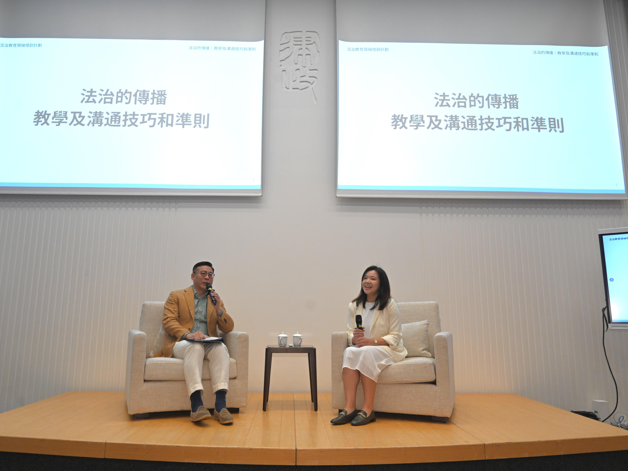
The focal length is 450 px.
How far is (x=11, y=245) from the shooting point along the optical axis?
353cm

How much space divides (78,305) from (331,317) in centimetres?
202

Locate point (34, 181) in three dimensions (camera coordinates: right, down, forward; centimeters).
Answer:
(-225, -43, 352)

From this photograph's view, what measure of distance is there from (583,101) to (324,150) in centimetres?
223

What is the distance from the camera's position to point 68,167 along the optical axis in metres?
3.56

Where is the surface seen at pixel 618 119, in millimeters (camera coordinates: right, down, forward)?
(2548, -974, 3832)

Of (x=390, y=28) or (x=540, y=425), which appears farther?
(x=390, y=28)

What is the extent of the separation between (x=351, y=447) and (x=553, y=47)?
12.2 feet

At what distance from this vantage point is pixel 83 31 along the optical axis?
3.76 meters

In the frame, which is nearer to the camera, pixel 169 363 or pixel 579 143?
pixel 169 363

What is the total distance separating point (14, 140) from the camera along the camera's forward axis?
3561 millimetres

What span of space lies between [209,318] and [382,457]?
139cm

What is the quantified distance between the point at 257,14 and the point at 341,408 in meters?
3.25

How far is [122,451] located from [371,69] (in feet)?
10.8

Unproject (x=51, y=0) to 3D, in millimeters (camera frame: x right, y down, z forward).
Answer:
(-2287, -2042, 3801)

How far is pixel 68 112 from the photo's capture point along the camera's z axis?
11.9 ft

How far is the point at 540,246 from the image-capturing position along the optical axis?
12.3 feet

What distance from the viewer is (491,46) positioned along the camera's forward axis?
390 centimetres

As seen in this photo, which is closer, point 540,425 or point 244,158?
point 540,425

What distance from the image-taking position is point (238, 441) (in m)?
2.11

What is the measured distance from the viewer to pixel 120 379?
343 cm
